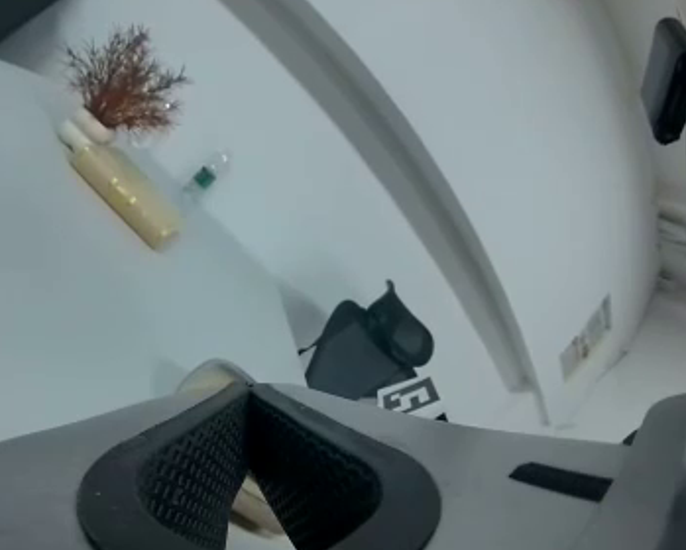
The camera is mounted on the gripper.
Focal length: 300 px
Which is closest to the camera between the surface at [366, 181] and the surface at [333, 61]?
Options: the surface at [333, 61] | the surface at [366, 181]
the surface at [333, 61]
quick q: the surface at [370, 275] farther from cam than the surface at [321, 364]?
Options: No | Yes
Yes
I'd like the distance from the camera to the surface at [449, 12].
Options: 86.4 centimeters | 166.4 centimeters
86.4 centimeters
What's the depth to the surface at [427, 272]?
Options: 65.6 centimeters | 289.0 centimeters | 137.7 centimeters | 31.3 centimeters
137.7 centimeters
how far the surface at [449, 12] from the surface at [366, 181]
Options: 25.4 centimeters | 117.0 centimeters | 42.2 centimeters | 70.3 centimeters
70.3 centimeters
